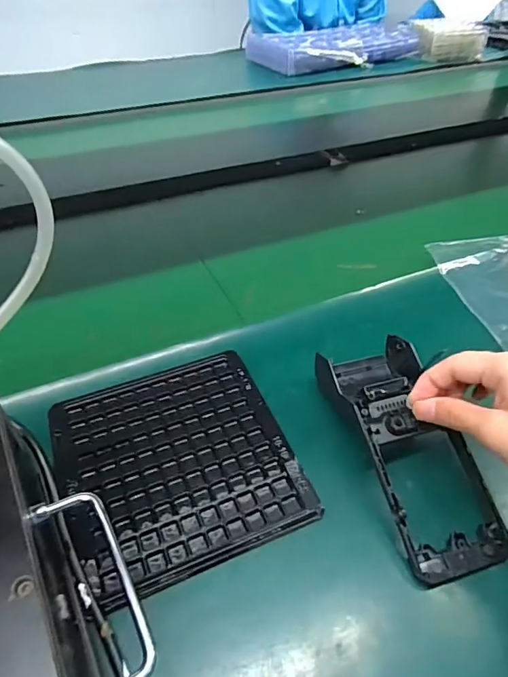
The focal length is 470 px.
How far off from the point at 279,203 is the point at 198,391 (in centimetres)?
46.2

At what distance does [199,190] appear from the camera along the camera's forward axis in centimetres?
71.7

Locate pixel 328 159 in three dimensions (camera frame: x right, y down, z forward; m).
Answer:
(0.118, -0.284, 0.738)

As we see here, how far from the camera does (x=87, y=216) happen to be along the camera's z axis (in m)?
0.65

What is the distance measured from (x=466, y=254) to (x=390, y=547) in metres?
0.36

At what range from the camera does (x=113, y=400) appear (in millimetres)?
378

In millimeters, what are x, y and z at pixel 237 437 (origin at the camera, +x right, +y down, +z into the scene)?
(-13, 77, 361)

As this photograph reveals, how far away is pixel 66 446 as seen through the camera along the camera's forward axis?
351mm

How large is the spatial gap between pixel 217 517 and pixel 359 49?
1.18 meters

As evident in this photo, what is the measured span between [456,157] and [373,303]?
1.08 meters

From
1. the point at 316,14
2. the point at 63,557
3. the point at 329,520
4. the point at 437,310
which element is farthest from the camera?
the point at 316,14

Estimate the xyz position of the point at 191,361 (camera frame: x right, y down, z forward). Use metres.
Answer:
(-0.054, 0.020, 0.407)

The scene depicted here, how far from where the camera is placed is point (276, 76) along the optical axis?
1.14m

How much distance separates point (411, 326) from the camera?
1.521 ft

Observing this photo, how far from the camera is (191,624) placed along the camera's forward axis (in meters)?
0.28

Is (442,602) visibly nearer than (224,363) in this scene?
Yes

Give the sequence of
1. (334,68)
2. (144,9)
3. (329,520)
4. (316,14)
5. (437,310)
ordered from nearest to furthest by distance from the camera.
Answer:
(329,520) → (437,310) → (334,68) → (316,14) → (144,9)

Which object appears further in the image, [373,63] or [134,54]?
[134,54]

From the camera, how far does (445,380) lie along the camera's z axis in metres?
0.32

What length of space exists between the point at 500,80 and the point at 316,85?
1.826 ft

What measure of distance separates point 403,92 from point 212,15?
1.51m

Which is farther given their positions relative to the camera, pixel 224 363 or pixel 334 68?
pixel 334 68

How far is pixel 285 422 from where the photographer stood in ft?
1.23
